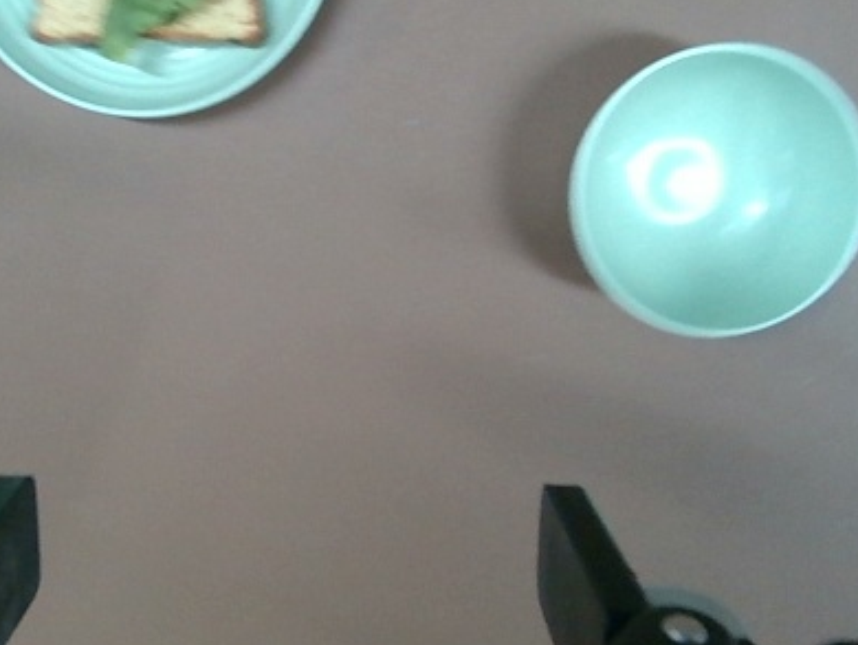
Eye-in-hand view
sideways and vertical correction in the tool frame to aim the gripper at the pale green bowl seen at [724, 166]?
right 20.2 cm / up 6.0 cm
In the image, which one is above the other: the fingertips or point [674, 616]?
the fingertips
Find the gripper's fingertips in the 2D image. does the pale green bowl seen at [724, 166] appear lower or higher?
higher
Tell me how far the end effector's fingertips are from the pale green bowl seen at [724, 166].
approx. 34.2 cm
